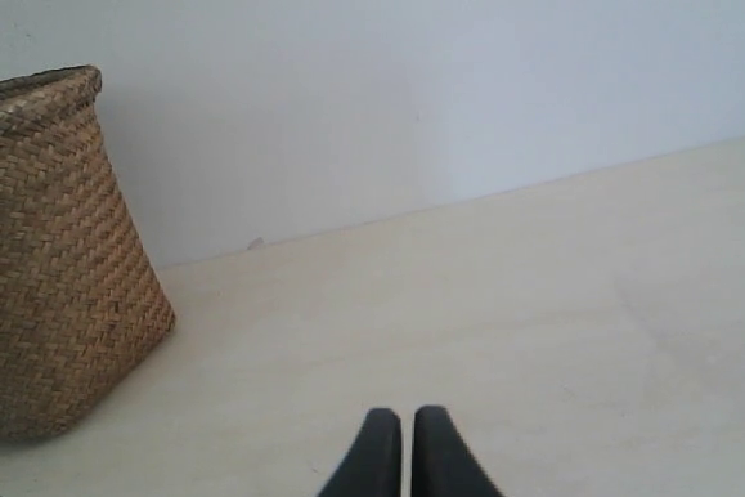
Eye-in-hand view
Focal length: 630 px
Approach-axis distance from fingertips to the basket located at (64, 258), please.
35.0 cm
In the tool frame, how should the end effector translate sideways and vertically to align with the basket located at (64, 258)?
Left by 24.9 cm, then down by 7.6 cm
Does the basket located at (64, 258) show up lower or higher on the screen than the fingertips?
Higher
